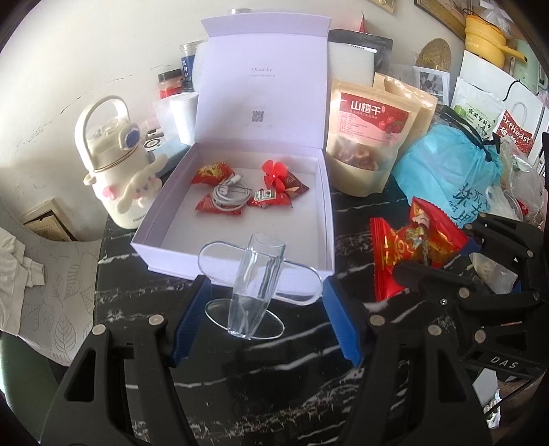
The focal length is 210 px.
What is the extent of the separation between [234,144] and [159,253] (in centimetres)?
22.5

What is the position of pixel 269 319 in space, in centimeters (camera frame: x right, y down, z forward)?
(0.2, 10.9, 21.3)

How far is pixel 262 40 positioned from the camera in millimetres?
279

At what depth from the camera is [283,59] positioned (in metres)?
0.287

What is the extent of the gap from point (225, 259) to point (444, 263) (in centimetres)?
18.4

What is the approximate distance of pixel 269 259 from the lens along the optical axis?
108 millimetres

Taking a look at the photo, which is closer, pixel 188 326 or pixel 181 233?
pixel 188 326

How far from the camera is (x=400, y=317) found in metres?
0.204

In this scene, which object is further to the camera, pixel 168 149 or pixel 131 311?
pixel 168 149

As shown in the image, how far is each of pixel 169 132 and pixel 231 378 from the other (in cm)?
46.3

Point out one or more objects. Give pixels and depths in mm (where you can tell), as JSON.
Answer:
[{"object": "black marble table", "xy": [274, 377], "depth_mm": 171}, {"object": "coiled white cable", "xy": [230, 195]}, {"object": "open white box", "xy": [240, 219], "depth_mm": 300}]

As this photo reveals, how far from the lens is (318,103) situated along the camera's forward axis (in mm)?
305

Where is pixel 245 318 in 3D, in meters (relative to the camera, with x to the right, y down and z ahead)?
(-0.011, 0.049, 0.098)

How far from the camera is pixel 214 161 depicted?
0.372 meters

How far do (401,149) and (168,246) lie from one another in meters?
0.430

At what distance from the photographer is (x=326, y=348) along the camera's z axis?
19.0 cm

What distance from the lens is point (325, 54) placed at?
27.7 cm

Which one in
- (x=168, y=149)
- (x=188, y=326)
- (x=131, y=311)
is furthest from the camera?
(x=168, y=149)
